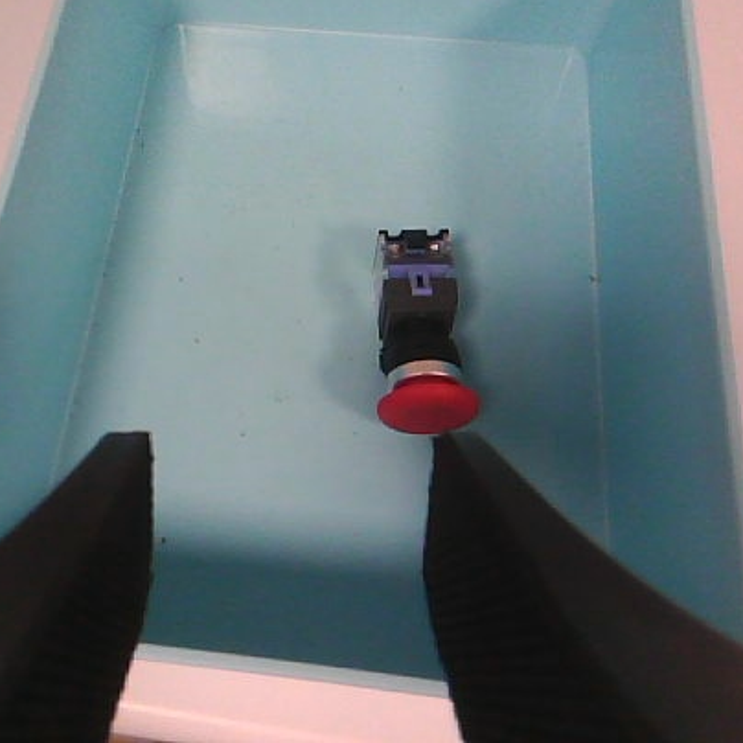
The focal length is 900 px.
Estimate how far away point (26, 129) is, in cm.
31.5
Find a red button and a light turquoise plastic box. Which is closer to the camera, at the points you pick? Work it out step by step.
Red button: at (427, 403), depth ≈ 33.3 cm
Light turquoise plastic box: at (313, 54), depth ≈ 45.4 cm
Compare the depths: 33.3 < 45.4
Closer to the camera: red button
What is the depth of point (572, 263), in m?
0.40
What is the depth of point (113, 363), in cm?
37.9
